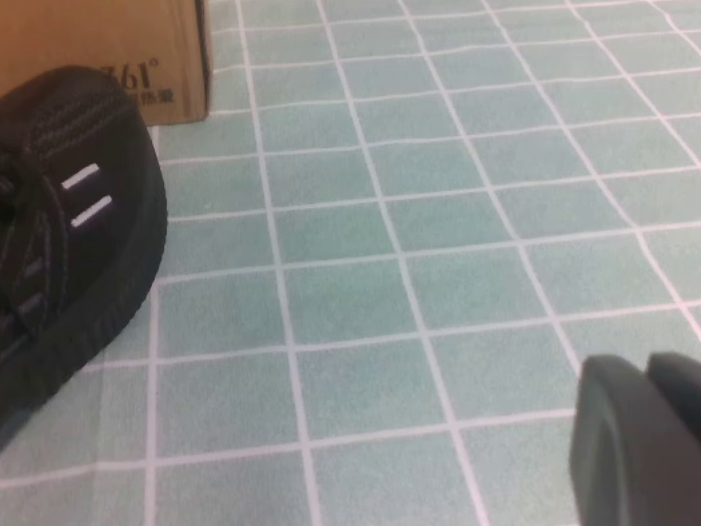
- Can you tell how far the spot at <99, 19> is from the camera? No need to be exact.
- 34 cm or so.
- Report the depth value at the spot at <648, 6>. No need to be exact.
- Depth: 47 cm.
- Is the spot at <545, 427> less than 54 cm out from the lens? (yes/no)
- Yes.
